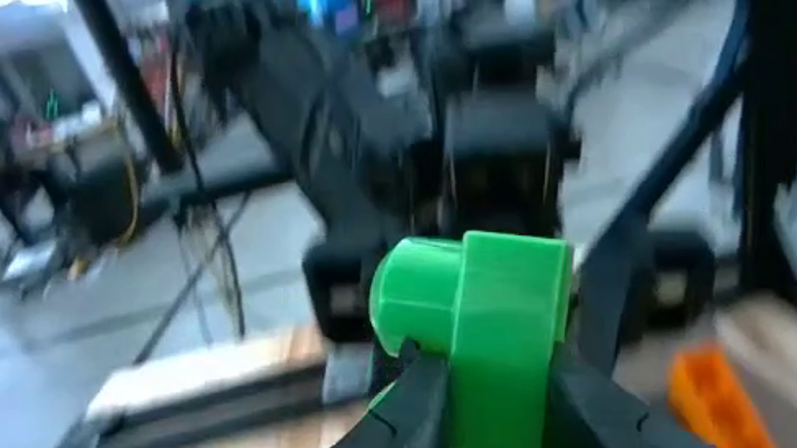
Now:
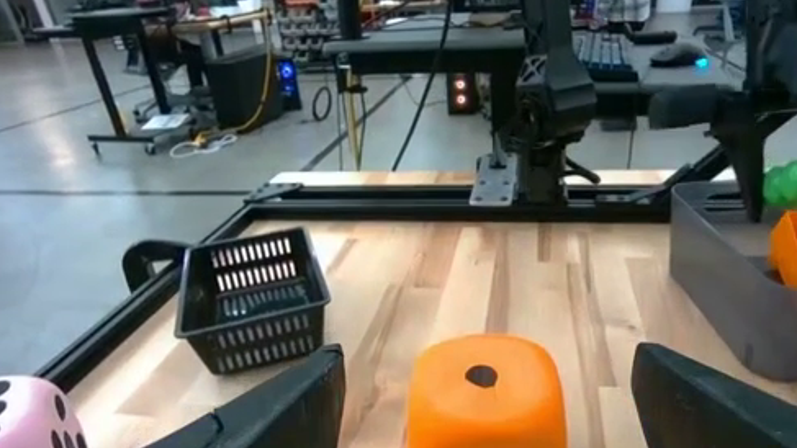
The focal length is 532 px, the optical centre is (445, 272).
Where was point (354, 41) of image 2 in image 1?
[175, 177]
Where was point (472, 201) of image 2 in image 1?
[326, 391]
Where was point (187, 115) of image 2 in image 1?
[56, 242]
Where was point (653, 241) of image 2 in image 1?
hidden
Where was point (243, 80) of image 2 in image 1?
[108, 195]
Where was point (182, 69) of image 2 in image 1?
[40, 192]
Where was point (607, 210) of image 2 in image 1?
hidden
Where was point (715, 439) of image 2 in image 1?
on the gripper
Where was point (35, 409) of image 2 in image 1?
out of view
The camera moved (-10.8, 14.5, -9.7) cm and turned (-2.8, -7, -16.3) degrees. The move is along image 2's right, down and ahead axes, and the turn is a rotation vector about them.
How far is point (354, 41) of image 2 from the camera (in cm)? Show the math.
Match in image 1: (175, 177)
Lens distortion: small
With the camera's turn undone = (175, 177) rotated by (2.8, 7, 16.3) degrees = (288, 95)
Shift in x = 288 - 354 = -66 px
Pixels from centre = 288 - 445 = -157 px
Depth = (focal length × move right - pixels from centre × move ahead) / shift = (532 × (-10.8) - (-157) × (-9.7)) / (-66) = (-5745.6 - 1522.9) / (-66) = -7268.5 / (-66) = 110.1 cm
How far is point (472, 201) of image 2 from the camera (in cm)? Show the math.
Match in image 1: (326, 391)
Lens distortion: small
With the camera's turn undone = (326, 391) rotated by (2.8, 7, 16.3) degrees = (369, 334)
Shift in y = 334 - 201 = 133 px
Pixels from centre = 334 - 272 = 62 px
Depth = (focal length × move down - pixels from centre × move ahead) / shift = (532 × 14.5 - 62 × (-9.7)) / 133 = (7714 - (-601.4)) / 133 = 8315.4 / 133 = 62.5 cm
